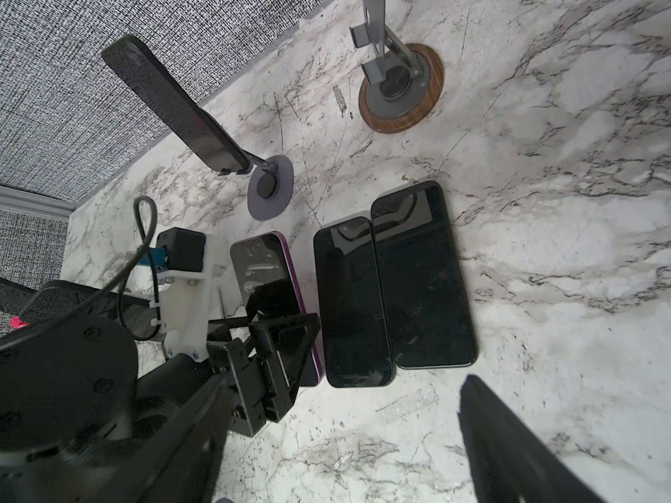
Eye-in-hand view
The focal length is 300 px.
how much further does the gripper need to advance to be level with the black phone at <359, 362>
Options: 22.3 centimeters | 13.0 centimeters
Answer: 13.0 centimeters
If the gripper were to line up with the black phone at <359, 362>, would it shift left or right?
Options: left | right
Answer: right
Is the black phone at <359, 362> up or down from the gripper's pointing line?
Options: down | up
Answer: down
